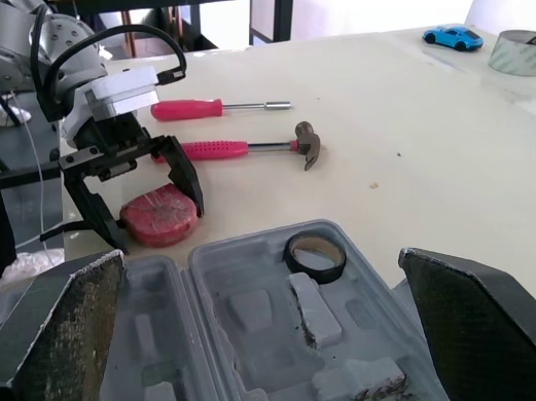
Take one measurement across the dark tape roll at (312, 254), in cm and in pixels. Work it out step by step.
Physical size ≈ 4.4 cm
Opposite edges: (286, 243), (343, 268)
Apparent size = sqrt((343 - 286)^2 + (268 - 243)^2) = 62 px
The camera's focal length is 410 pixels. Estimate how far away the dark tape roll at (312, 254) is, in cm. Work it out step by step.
Depth = focal length * physical size / apparent size = 410 * 4.4 / 62 = 29.1 cm
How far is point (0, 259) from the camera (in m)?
0.847
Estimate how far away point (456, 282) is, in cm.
7.7
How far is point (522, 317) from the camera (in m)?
0.063
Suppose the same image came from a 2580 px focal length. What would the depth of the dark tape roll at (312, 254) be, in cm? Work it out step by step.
Depth = focal length * physical size / apparent size = 2580 * 4.4 / 62 = 183.1 cm
